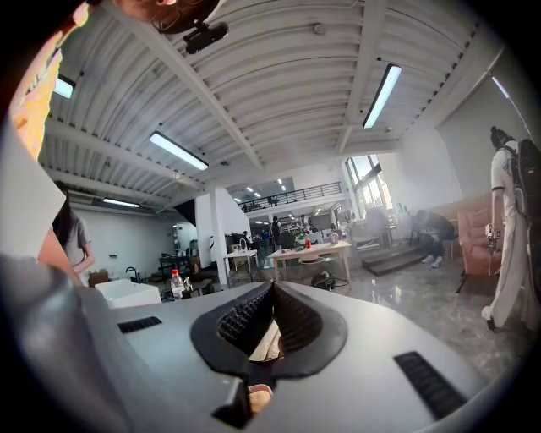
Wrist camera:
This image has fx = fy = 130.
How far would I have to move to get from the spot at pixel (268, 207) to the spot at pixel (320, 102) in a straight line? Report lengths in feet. 10 ft
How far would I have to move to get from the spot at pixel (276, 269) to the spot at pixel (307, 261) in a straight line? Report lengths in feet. 3 ft
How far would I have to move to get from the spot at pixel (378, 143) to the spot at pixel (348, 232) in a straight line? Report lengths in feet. 9 ft
